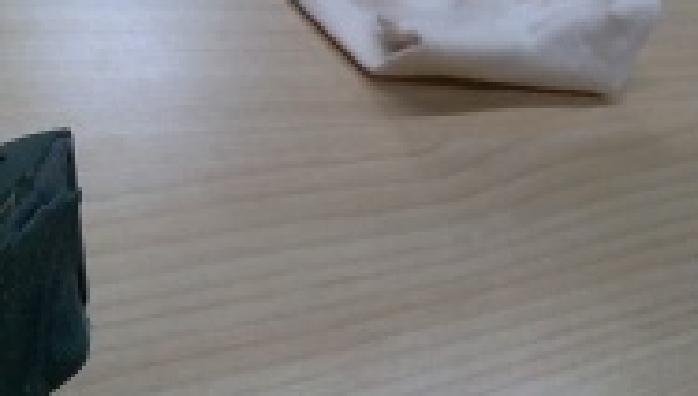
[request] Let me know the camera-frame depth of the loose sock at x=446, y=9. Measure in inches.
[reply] 11.1
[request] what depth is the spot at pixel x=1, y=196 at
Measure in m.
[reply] 0.078
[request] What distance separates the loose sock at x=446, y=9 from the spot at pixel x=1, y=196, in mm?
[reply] 226
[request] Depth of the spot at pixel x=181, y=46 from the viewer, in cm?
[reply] 23.7
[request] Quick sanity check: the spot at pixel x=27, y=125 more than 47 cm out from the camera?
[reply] no
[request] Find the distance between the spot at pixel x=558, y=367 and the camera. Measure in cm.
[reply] 19.1
